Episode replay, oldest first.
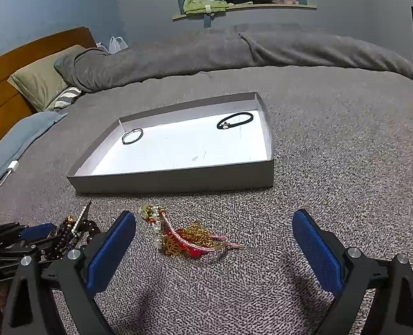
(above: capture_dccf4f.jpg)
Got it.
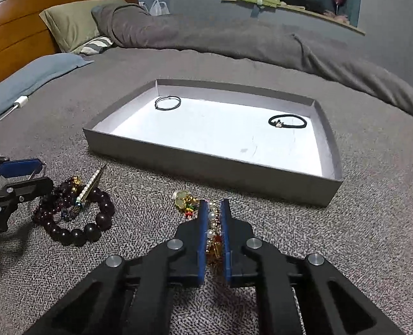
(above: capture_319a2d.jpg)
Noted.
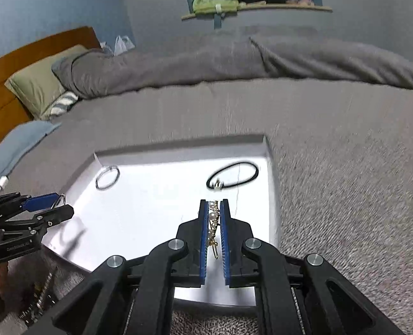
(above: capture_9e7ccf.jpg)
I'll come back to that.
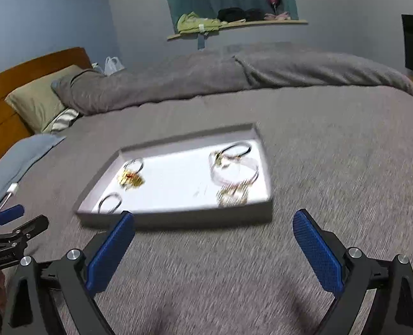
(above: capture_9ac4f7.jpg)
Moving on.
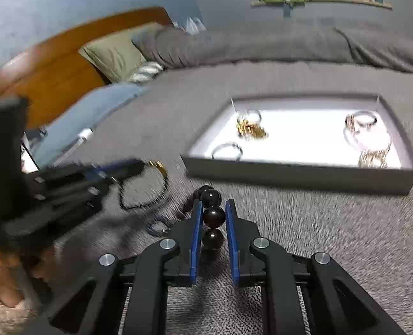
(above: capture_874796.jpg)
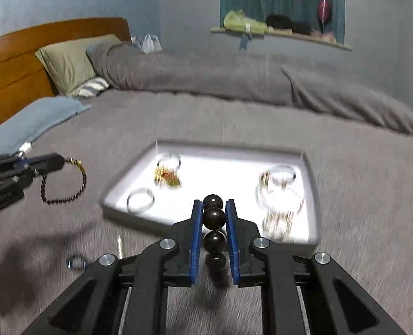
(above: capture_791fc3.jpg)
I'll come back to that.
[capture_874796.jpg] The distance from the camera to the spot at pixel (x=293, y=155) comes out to 0.239 meters.
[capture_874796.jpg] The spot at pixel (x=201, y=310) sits 0.126 meters from the camera.
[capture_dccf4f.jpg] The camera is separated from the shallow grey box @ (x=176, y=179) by 0.206 meters.
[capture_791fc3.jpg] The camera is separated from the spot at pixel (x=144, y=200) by 0.295 meters.
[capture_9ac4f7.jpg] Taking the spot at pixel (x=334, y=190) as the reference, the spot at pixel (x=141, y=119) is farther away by 0.423 meters.
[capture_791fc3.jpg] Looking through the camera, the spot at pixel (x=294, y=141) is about 0.422 meters away.
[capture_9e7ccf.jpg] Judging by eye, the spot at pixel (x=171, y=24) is 1.724 meters from the camera.
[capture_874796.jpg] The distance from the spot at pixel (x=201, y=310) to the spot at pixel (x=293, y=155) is 0.209 meters.
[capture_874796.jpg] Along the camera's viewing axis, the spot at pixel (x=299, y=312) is 0.043 meters out.
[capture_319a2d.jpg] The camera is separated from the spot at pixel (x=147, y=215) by 0.162 meters.
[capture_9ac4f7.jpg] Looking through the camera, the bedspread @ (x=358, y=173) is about 0.216 meters away.
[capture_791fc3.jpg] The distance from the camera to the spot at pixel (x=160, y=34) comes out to 1.956 meters.
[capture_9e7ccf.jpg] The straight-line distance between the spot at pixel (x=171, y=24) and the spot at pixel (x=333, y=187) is 2.280 meters.
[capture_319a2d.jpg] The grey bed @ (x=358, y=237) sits 0.131 meters from the camera.
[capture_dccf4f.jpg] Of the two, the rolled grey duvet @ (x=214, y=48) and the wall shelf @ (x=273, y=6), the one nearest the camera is the rolled grey duvet.
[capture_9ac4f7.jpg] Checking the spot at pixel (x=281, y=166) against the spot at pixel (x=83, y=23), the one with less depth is the spot at pixel (x=281, y=166).
